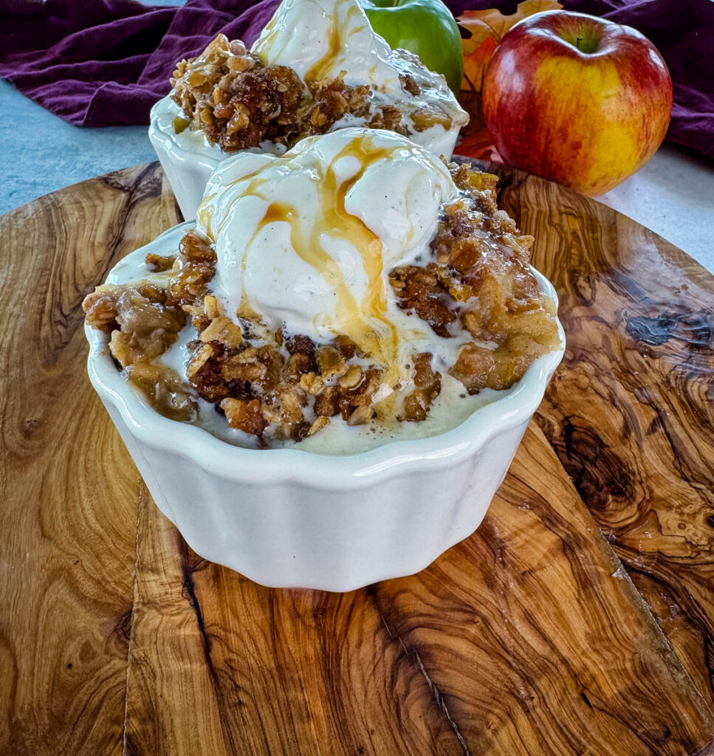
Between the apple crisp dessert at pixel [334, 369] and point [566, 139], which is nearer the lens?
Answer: The apple crisp dessert at pixel [334, 369].
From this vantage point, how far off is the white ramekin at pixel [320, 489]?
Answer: 25.0 cm.
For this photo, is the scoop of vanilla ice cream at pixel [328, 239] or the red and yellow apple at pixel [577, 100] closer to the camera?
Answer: The scoop of vanilla ice cream.
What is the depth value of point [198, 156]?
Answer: 37.3 cm.
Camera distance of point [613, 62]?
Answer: 44.8 cm.
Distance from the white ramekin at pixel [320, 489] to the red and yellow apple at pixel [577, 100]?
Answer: 25.4 cm.
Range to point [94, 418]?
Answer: 34.4 cm.
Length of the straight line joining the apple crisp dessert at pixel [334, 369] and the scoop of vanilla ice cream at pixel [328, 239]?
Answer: 2.9 cm.
